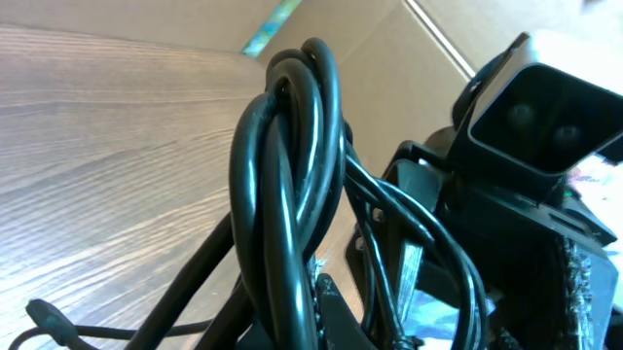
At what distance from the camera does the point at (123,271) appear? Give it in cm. 38.7
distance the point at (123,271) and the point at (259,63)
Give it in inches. 31.1
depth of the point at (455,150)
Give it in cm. 15.7
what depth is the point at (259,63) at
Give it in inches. 39.9
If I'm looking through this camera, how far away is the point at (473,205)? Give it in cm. 14.6
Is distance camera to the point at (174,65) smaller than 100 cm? yes
